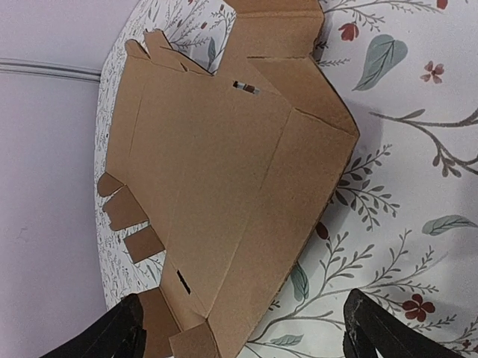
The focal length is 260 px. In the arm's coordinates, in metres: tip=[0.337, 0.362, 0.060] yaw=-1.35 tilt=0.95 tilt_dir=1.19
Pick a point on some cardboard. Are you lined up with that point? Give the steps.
Cardboard: pixel (231, 158)
Going straight down, the gripper lands at: (313, 277)
Error right in the image ≈ -0.059 m
Error up in the image ≈ 0.069 m
Image right, in the arm's axes = (cos(yaw), sin(yaw)) = (cos(-1.35), sin(-1.35)) = (0.219, -0.976)
Image up, in the arm's axes = (-sin(yaw), cos(yaw)) = (0.976, 0.219)
Move = error right · image right + error up · image up = -0.059 · (0.219, -0.976) + 0.069 · (0.976, 0.219) = (0.054, 0.073) m
New position = tip + move = (0.337, 0.362) + (0.054, 0.073) = (0.391, 0.435) m
Length of the move = √(0.054² + 0.073²) = 0.091 m
Lined up (within 0.02 m)? 0.091 ≥ 0.02, so no
